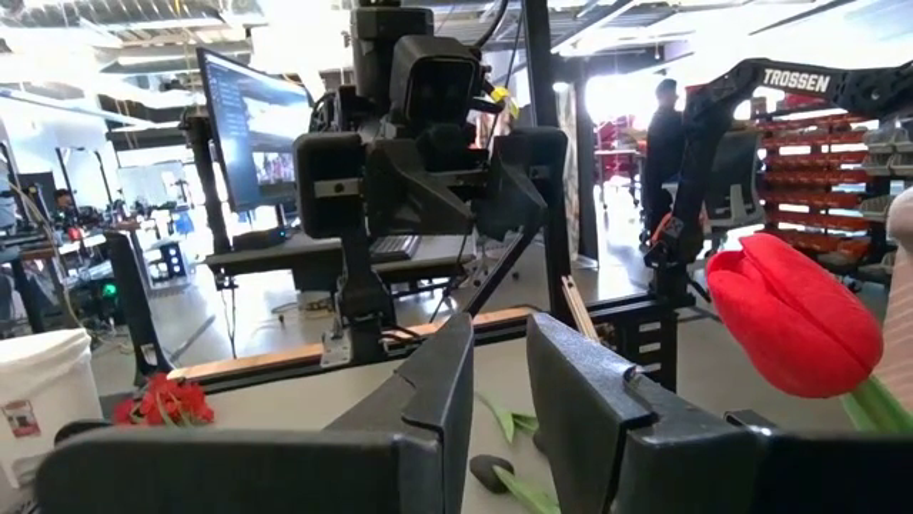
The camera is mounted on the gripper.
Verify: width of the red tulip > 1 cm?
[A] No
[B] Yes
[B] Yes
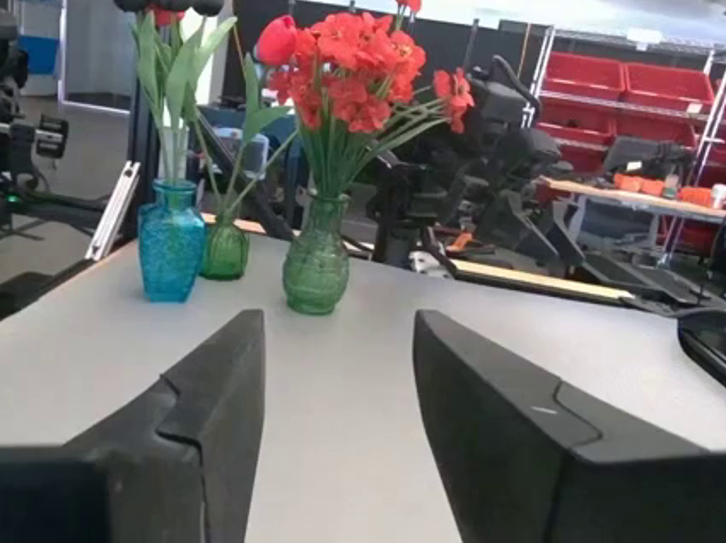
Verify: width of the blue vase at (173, 245) > 9.7 cm?
[A] Yes
[B] No
[B] No
